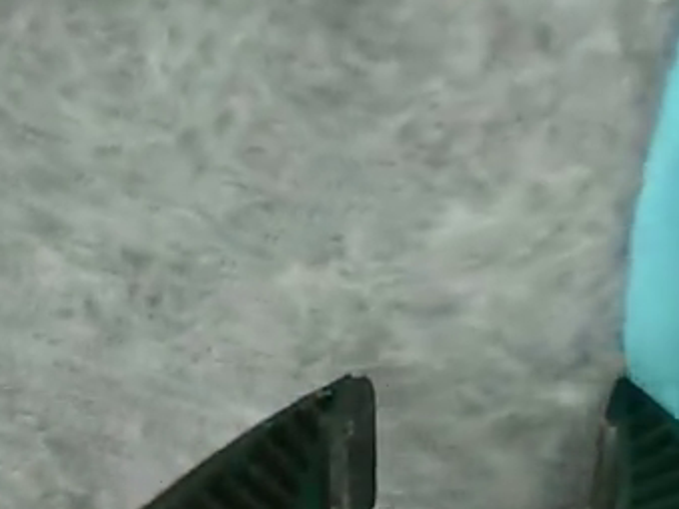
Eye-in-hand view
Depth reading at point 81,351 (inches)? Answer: Approximately 5.0 inches.
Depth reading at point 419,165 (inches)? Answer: Approximately 4.2 inches.
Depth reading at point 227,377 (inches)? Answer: Approximately 5.0 inches.
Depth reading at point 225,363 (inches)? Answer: Approximately 4.9 inches.
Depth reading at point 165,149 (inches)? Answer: Approximately 4.3 inches.
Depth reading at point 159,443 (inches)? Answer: Approximately 5.3 inches.
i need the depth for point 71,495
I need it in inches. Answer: Approximately 5.6 inches.
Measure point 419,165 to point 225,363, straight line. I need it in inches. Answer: Approximately 1.6 inches.
